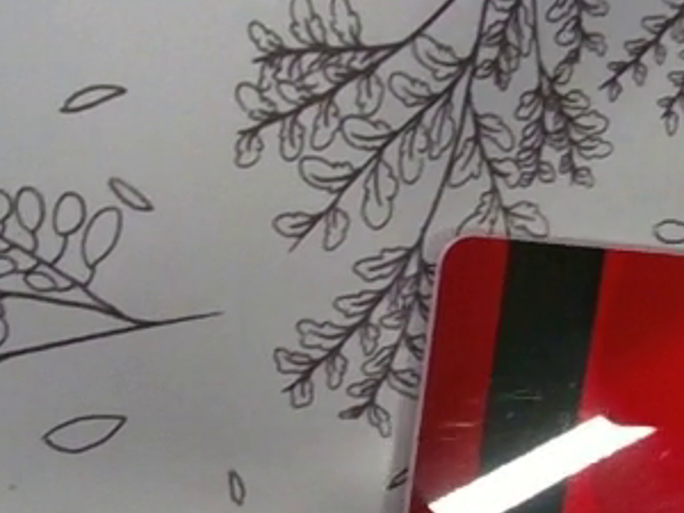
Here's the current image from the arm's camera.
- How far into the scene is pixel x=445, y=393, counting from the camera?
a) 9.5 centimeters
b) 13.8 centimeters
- a
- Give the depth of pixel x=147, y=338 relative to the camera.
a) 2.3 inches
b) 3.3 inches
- b
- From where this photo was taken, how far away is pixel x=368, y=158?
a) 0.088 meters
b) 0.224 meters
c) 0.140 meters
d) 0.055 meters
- a
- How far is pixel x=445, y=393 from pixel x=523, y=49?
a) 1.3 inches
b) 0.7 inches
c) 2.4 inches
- a
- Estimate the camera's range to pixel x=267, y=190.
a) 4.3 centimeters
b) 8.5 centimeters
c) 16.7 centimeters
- b
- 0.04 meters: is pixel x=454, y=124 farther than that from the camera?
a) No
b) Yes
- b
